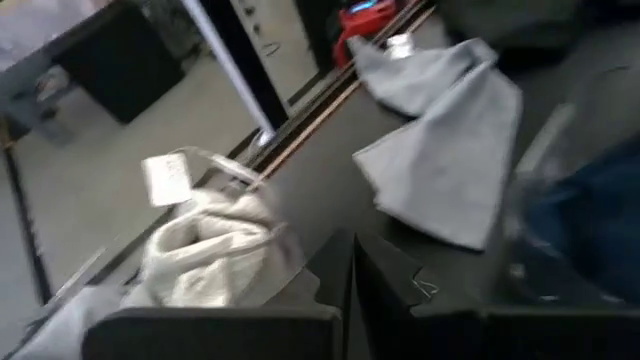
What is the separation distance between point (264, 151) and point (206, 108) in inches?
73.74

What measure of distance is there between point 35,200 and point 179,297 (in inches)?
99.89

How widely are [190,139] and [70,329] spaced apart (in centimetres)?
186.0

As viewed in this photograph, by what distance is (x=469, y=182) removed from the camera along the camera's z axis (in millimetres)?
319

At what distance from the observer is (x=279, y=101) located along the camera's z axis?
1499 mm

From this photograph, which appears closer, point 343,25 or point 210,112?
point 343,25

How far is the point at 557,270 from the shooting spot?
191 millimetres

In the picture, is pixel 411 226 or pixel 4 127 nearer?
pixel 411 226

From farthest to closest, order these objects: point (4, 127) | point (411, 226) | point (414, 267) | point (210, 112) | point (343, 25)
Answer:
point (4, 127), point (210, 112), point (343, 25), point (411, 226), point (414, 267)

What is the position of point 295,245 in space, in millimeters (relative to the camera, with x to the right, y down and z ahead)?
(-27, 62, 321)

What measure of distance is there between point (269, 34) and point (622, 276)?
264.3 cm

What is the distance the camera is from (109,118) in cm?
243.3

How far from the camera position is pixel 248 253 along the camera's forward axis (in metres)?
0.243

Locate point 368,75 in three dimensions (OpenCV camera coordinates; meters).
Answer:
(0.065, -0.154, 0.464)

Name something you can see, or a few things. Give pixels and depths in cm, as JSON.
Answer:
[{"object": "basket", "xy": [215, 255], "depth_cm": 25.6}]

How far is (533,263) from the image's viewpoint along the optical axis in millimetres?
214

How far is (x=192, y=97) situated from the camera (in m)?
2.244

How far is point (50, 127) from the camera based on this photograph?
96.28 inches
